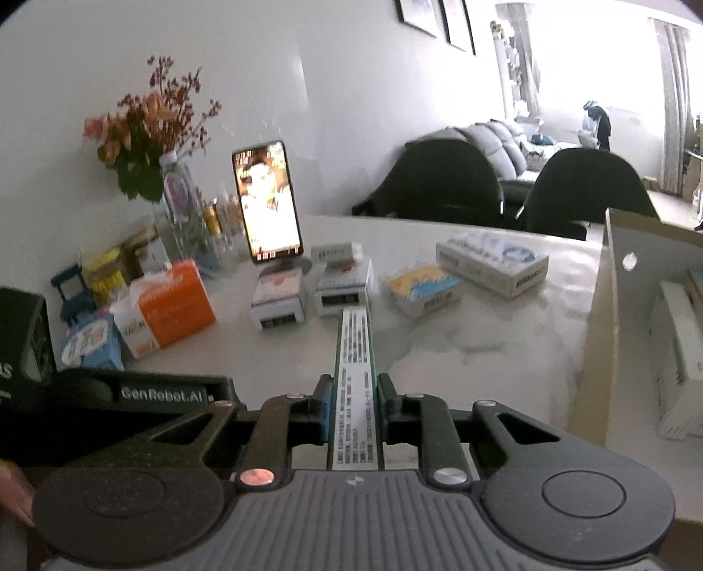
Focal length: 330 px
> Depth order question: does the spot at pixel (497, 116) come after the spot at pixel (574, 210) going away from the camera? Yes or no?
yes
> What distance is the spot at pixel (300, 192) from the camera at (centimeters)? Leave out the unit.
93.9
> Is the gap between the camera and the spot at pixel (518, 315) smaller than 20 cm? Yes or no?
no
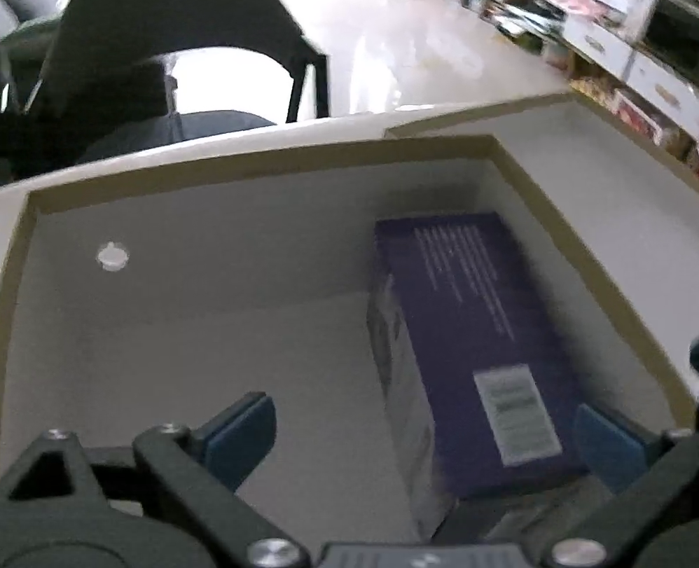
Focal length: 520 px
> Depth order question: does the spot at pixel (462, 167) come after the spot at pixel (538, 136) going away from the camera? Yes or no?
no
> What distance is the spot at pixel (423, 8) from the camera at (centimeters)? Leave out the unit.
275.8
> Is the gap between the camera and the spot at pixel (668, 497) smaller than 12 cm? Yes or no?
yes
